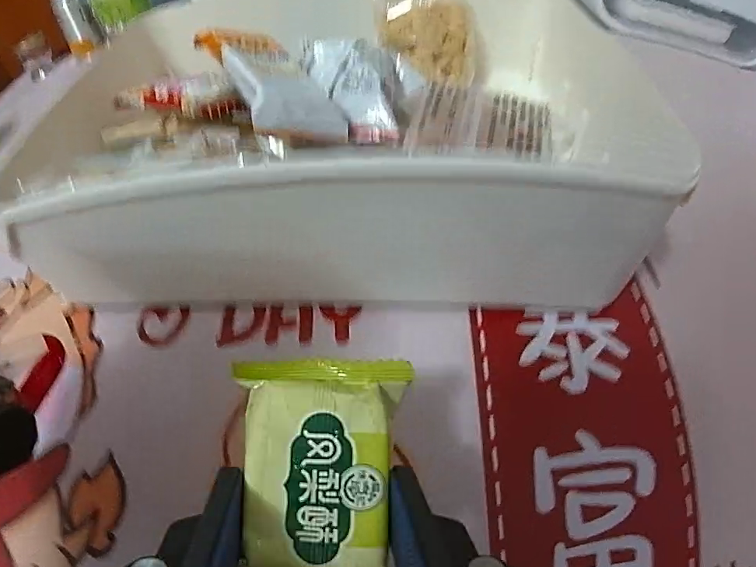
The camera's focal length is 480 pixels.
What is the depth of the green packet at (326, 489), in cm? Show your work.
Real span ≈ 3.3 cm
Opposite edges: (245, 488), (388, 491)
Apparent span = √((388 − 245)² + (491 − 488)²) = 143 px
Depth = focal length × real span ÷ apparent span = 480 × 3.3 ÷ 143 = 11.1 cm
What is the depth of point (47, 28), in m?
0.525
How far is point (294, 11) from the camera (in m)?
0.283
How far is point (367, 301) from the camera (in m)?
0.209
